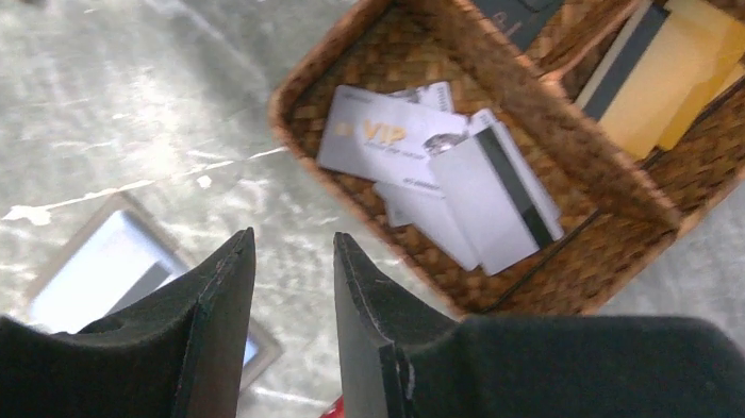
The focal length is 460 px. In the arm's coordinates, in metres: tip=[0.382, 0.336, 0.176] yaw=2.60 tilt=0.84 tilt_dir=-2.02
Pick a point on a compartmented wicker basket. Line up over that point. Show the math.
Compartmented wicker basket: at (412, 38)
Going straight down, the gripper lands at: (326, 205)
Offset right in the image: about 0.056 m
Offset up in the image: about 0.108 m
Image right, in the arm's axes = (cos(yaw), sin(yaw)) = (cos(2.60), sin(2.60)) = (-0.857, 0.516)
Image up, in the arm's axes = (-sin(yaw), cos(yaw)) = (-0.516, -0.857)
Move = offset right * image right + offset up * image up = 0.056 * (-0.857, 0.516) + 0.108 * (-0.516, -0.857) = (-0.104, -0.064) m
Target = tip + move = (0.382, 0.336) + (-0.104, -0.064) = (0.278, 0.272) m
Distance to move = sqrt((-0.104)^2 + (-0.064)^2) = 0.122 m
Lined up to begin with (within 0.02 m)? 0.122 >= 0.02, so no
